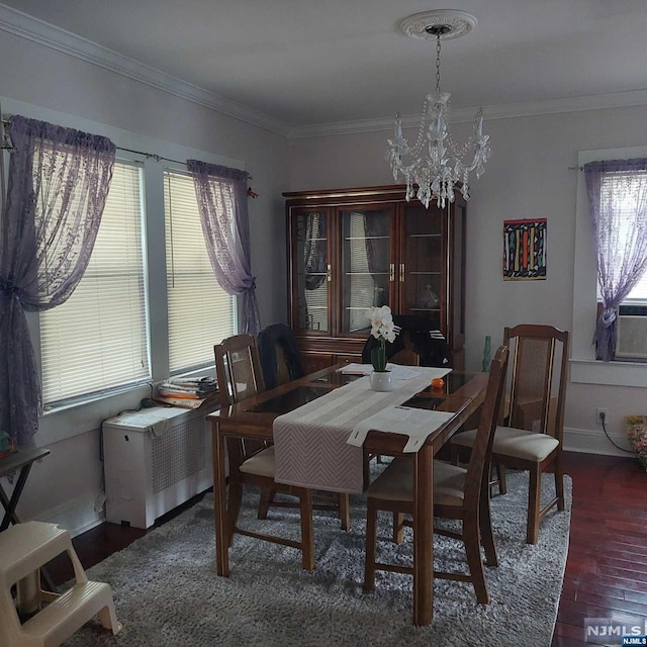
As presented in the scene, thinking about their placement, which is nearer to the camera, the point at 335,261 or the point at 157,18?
the point at 157,18

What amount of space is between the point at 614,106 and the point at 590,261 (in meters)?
1.08

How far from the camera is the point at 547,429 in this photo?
3447mm

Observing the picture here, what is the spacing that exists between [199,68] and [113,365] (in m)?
1.82

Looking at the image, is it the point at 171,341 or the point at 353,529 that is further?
the point at 171,341

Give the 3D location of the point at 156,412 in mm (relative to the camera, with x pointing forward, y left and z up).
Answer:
(3551, 966, -517)

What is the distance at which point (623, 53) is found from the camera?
11.2 ft

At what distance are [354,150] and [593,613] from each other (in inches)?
150

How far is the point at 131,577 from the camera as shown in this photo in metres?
2.77

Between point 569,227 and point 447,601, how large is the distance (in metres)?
3.00

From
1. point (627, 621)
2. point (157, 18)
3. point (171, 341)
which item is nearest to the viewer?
point (627, 621)

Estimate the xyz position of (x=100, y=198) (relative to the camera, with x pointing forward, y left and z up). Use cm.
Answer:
(326, 118, 66)

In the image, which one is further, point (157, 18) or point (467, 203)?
point (467, 203)

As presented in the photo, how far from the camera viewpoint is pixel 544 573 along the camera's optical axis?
274 centimetres

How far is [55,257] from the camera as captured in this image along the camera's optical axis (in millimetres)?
3059

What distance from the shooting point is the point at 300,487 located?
2.66m

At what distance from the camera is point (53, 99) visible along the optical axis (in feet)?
10.2

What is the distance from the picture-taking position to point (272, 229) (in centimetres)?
515

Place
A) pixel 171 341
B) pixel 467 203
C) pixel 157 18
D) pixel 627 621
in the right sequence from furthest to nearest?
pixel 467 203 → pixel 171 341 → pixel 157 18 → pixel 627 621

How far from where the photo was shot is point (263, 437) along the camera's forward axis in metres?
2.57

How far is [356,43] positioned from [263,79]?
851 millimetres

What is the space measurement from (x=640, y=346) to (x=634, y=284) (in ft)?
1.46

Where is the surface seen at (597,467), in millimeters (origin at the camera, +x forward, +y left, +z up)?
(4230, -1888, -991)
